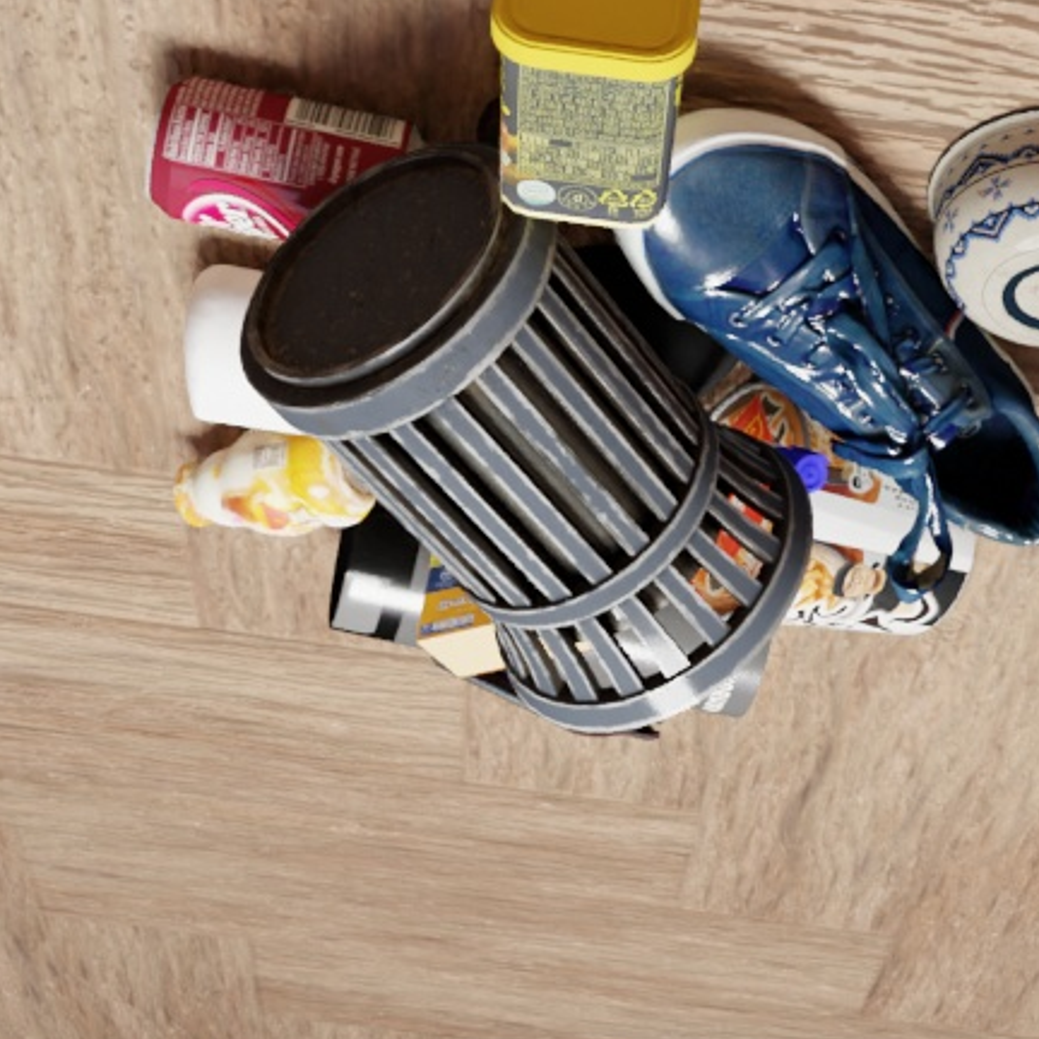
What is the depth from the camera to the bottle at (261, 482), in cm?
117.4
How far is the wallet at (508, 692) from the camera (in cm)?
130.0
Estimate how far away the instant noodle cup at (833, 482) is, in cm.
113.2
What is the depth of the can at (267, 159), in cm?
97.2
